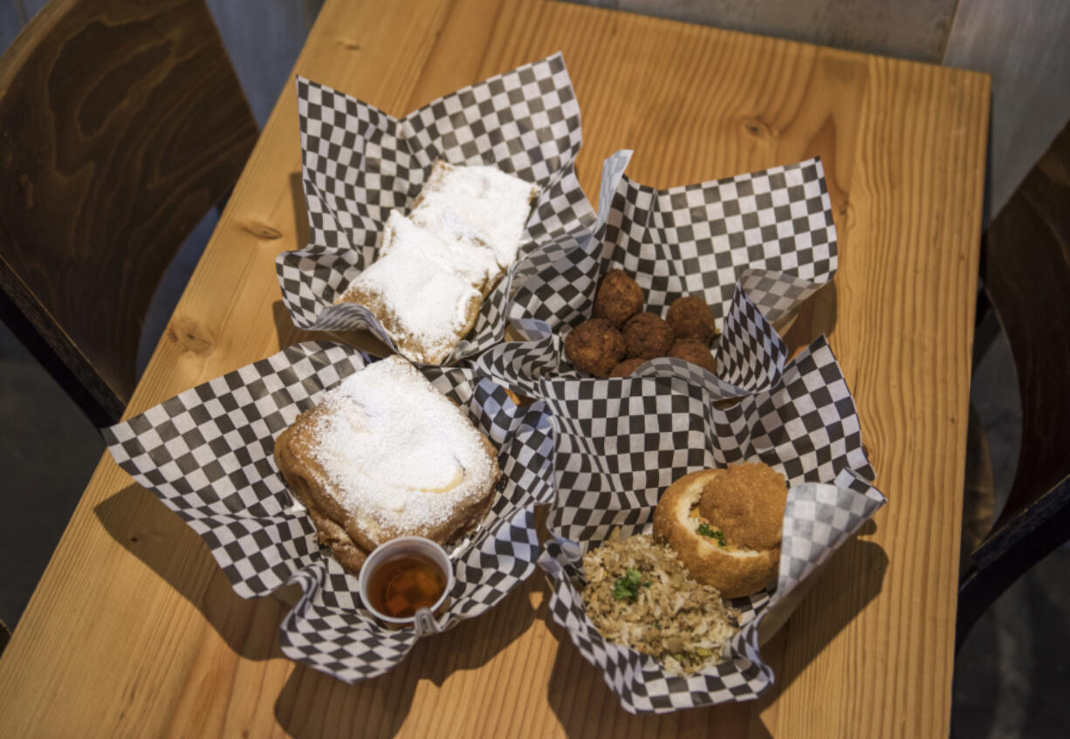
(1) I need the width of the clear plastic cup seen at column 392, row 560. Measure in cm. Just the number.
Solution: 6.3
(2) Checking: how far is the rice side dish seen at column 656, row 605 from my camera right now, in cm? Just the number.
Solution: 77.2
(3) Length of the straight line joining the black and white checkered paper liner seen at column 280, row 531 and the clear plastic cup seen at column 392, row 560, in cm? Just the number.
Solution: 7.8
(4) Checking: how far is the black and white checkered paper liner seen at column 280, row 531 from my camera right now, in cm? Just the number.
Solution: 79.9
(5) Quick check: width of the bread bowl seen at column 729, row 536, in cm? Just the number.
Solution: 9.0
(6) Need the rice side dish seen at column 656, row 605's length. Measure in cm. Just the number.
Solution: 11.1
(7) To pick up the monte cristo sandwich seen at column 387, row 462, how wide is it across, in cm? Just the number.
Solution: 14.9
